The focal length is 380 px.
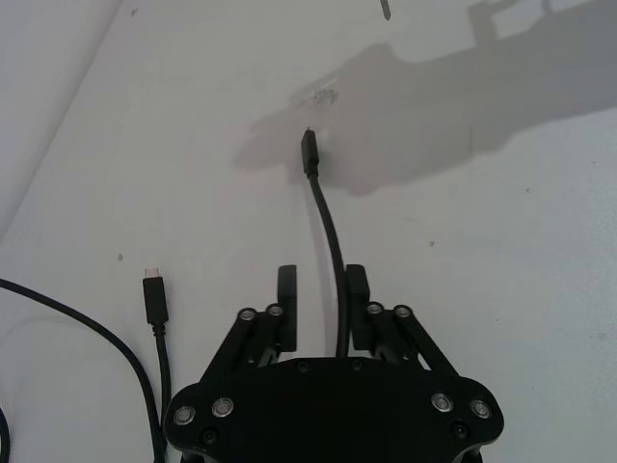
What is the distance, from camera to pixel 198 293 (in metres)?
0.218

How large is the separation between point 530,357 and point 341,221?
10.6cm

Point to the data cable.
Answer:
(326, 217)

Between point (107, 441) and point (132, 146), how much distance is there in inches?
8.10

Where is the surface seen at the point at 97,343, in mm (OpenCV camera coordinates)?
(-127, 71, 226)

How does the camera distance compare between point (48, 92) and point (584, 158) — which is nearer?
point (584, 158)

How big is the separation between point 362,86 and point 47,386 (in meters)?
0.268

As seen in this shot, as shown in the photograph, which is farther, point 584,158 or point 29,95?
point 29,95

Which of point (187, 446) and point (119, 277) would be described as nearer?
point (187, 446)

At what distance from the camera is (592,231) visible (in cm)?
16.7

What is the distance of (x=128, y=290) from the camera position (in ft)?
0.771

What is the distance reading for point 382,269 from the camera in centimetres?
18.7

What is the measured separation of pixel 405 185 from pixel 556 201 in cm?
7.1

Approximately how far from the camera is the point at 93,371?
0.720ft

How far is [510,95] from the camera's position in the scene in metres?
0.212

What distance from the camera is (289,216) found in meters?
0.223

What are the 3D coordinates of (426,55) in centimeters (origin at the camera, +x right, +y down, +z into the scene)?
(7.6, -11.0, 24.5)

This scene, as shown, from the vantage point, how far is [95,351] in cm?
22.5
